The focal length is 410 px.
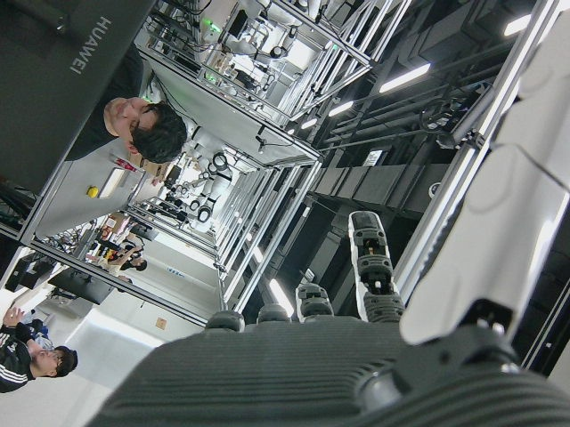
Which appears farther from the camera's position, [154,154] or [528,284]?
[154,154]

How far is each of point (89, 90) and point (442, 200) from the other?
0.616 meters

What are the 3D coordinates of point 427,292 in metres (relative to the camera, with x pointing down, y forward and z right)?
(0.015, 0.082, 0.028)

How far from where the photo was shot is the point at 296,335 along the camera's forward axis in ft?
0.315

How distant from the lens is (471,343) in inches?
2.79

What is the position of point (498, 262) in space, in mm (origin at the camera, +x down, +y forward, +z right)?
(8, 74, 38)

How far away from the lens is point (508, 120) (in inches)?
3.21

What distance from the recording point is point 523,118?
0.259ft

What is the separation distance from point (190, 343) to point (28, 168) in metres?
0.744

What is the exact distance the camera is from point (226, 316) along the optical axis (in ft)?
0.521

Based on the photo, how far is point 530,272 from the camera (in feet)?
0.244

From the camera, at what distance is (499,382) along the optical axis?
2.61 inches

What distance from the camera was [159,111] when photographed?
4.525 feet

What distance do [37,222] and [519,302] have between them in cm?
239.9

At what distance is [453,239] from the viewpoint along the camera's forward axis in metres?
0.082

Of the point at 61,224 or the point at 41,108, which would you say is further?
the point at 61,224

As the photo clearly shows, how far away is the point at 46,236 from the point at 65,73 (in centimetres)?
192.2

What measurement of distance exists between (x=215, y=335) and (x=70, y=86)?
745 mm

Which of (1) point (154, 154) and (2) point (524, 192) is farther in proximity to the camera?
(1) point (154, 154)

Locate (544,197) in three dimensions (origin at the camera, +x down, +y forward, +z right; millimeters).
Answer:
(-4, 75, 47)

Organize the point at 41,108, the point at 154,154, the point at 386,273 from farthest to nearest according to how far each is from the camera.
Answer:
1. the point at 154,154
2. the point at 41,108
3. the point at 386,273

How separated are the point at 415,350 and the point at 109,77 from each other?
767mm

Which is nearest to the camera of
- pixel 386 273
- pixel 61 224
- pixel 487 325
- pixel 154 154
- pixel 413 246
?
pixel 487 325
